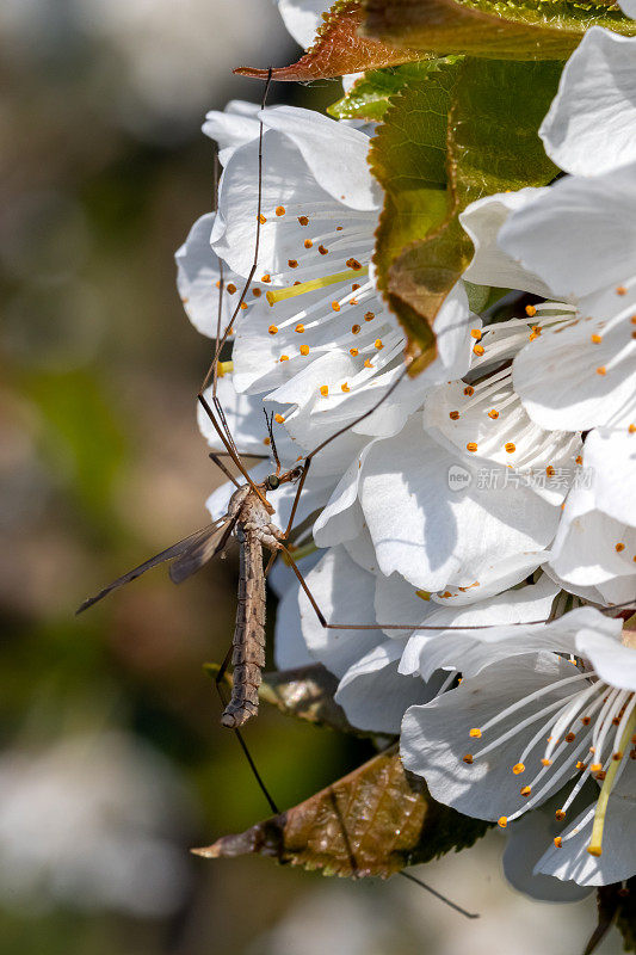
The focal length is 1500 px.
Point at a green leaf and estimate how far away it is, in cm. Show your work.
Location: (451, 173)
Edge pixels: (413, 371), (499, 61)
Size in the image = sqrt((499 - 413)**2 + (371 - 61)**2) = 322 px
Real size ~ 2.0 cm
Distance from the camera = focal length * real size / size in the image = 1500 * 2.0 / 322 = 9.3 cm
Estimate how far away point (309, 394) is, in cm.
10.6
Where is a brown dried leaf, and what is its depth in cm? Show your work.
Location: (359, 825)
Edge pixels: (195, 849), (488, 823)
Size in the image = sqrt((488 - 195)**2 + (849 - 823)**2) = 294 px
Real size ~ 2.2 cm
Distance from the camera = focal length * real size / size in the image = 1500 * 2.2 / 294 = 11.2 cm
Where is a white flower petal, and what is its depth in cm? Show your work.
Location: (444, 516)
Edge pixels: (363, 480), (537, 549)
Size in the image = sqrt((537 - 363)**2 + (549 - 480)**2) = 187 px
Real size ~ 1.3 cm
Distance from the camera = focal length * real size / size in the image = 1500 * 1.3 / 187 = 10.4 cm
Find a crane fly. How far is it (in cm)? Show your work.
Location: (254, 524)
Edge pixels: (254, 768), (269, 75)
Size in the image = sqrt((269 - 254)**2 + (768 - 75)**2) = 693 px
Real size ~ 5.9 cm
Distance from the camera = focal length * real size / size in the image = 1500 * 5.9 / 693 = 12.8 cm
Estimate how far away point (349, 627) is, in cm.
11.4
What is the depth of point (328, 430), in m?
0.10
